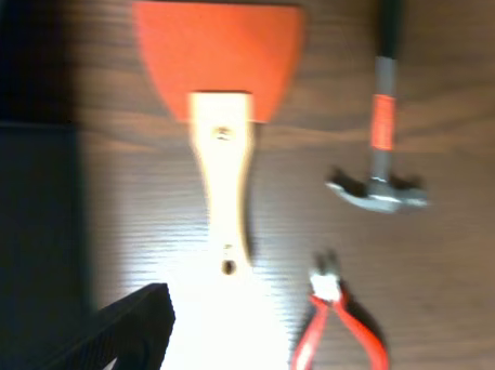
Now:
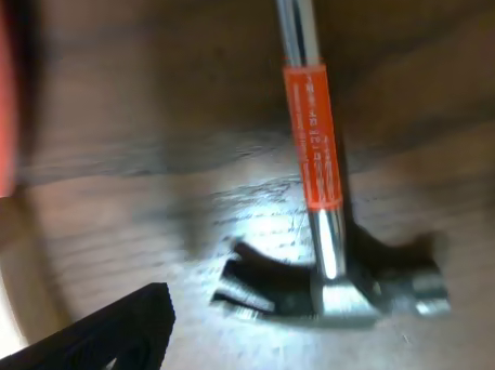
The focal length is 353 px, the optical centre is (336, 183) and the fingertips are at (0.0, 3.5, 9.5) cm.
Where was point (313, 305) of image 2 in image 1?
[366, 193]
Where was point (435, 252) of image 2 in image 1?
[423, 185]
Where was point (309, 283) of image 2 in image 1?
[364, 189]
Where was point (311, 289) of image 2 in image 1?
[367, 189]
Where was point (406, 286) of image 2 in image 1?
[410, 193]
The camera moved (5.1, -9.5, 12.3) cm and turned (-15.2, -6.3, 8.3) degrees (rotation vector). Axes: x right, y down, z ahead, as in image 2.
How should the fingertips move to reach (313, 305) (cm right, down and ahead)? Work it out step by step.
Same point in image 1: (366, 193)
Lens distortion: small
Without the rotation = (366, 193) rotated by (15.2, 6.3, -8.3) degrees = (401, 90)
Disparity in y = 90 - 305 = -215 px
Pixels from centre = 90 - 183 = -93 px
Depth = (focal length · move down - pixels from centre · move ahead) / disparity = (353 · (-9.5) - (-93) · 12.3) / (-215) = (-3353.5 - (-1143.9)) / (-215) = -2209.6 / (-215) = 10.3 cm
Right of the camera = (x - centre x) · depth / focal length = (313 - 336) · 10.3 / 353 = -0.7 cm
Down from the camera = (y - centre y) · depth / focal length = (305 - 183) · 10.3 / 353 = 3.6 cm
From the fingertips = (right, down, depth) - fingertips = (-0.7, 3.6, 10.3) - (0.0, 3.5, 9.5) = (-0.7, 0.1, 0.8) cm
Would the fingertips close on that exact spot? maybe
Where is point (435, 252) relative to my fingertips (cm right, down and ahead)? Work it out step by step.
Same point in image 1: (423, 185)
Lens distortion: small
Without the rotation = (423, 185) rotated by (15.2, 6.3, -8.3) degrees = (462, 71)
Disparity in y = 71 - 252 = -181 px
Pixels from centre = 71 - 183 = -112 px
Depth = (focal length · move down - pixels from centre · move ahead) / disparity = (353 · (-9.5) - (-112) · 12.3) / (-181) = (-3353.5 - (-1377.6)) / (-181) = -1975.9 / (-181) = 10.9 cm
Right of the camera = (x - centre x) · depth / focal length = (435 - 336) · 10.9 / 353 = 3.1 cm
Down from the camera = (y - centre y) · depth / focal length = (252 - 183) · 10.9 / 353 = 2.1 cm
From the fingertips = (right, down, depth) - fingertips = (3.1, 2.1, 10.9) - (0.0, 3.5, 9.5) = (3.1, -1.4, 1.4) cm
Would the fingertips close on that exact spot? no
